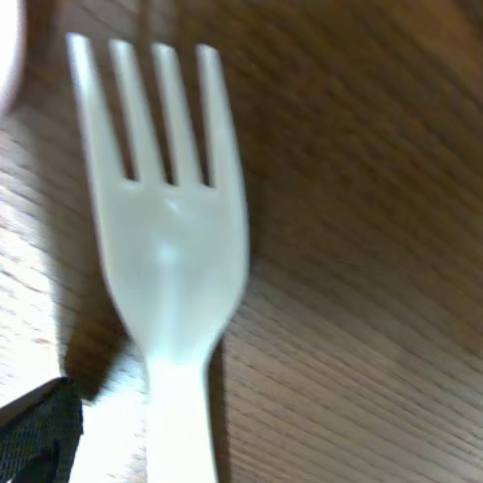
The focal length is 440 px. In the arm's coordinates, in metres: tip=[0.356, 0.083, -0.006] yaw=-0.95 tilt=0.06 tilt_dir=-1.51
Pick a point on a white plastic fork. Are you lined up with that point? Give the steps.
White plastic fork: pixel (171, 230)
Going straight down, the gripper lands at: (293, 375)
Error right in the picture ≈ -0.023 m
Error up in the picture ≈ 0.038 m
Picture right, in the arm's axes = (cos(yaw), sin(yaw)) = (cos(-0.95), sin(-0.95)) = (0.582, -0.813)
Picture up, in the arm's axes = (-sin(yaw), cos(yaw)) = (0.813, 0.582)
Move = error right · picture right + error up · picture up = -0.023 · (0.582, -0.813) + 0.038 · (0.813, 0.582) = (0.018, 0.041) m
New position = tip + move = (0.356, 0.083) + (0.018, 0.041) = (0.374, 0.124) m
Length of the move = √(0.018² + 0.041²) = 0.045 m
Lined up (within 0.02 m)? 0.045 ≥ 0.02, so no
